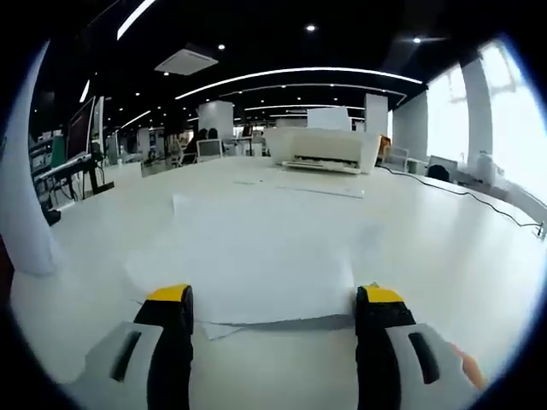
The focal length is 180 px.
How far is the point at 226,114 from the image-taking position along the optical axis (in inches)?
207.02

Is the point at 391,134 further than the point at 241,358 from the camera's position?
Yes

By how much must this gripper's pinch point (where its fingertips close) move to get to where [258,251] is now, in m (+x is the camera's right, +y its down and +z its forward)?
(-0.026, -0.013, 0.040)

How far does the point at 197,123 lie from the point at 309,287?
244.60 inches

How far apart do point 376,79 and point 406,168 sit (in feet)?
9.661

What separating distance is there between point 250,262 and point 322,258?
6.5 cm

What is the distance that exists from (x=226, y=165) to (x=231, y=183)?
0.339 metres

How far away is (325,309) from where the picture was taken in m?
0.102

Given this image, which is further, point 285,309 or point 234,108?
point 234,108

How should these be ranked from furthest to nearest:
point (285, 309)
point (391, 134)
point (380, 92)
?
point (391, 134), point (380, 92), point (285, 309)

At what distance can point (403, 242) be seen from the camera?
6.73 inches

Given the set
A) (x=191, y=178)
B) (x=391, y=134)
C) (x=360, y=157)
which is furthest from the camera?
(x=391, y=134)

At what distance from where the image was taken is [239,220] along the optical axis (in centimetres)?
23.0

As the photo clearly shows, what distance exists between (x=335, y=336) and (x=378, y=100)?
6.085 meters

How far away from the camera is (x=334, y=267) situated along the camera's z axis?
0.468 ft

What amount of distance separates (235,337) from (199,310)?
0.106ft

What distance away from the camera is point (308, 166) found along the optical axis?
549 mm

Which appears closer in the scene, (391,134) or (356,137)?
(356,137)

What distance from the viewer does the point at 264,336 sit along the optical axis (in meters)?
0.085

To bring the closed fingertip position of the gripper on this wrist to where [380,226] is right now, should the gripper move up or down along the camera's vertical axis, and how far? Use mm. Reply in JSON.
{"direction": "up", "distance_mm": 29}

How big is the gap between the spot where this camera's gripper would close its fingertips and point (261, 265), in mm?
31

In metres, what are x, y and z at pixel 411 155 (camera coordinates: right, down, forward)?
(3.763, -1.411, 3.714)

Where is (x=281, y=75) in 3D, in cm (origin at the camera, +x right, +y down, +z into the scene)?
(21.1, -356.1, 390.9)

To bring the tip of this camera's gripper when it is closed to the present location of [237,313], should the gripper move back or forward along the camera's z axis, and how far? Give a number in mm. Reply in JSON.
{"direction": "back", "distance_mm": 27}

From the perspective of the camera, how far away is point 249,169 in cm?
60.5

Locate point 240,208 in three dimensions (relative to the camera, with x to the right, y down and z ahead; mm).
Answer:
(-50, 2, 270)

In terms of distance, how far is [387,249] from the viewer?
0.525 feet
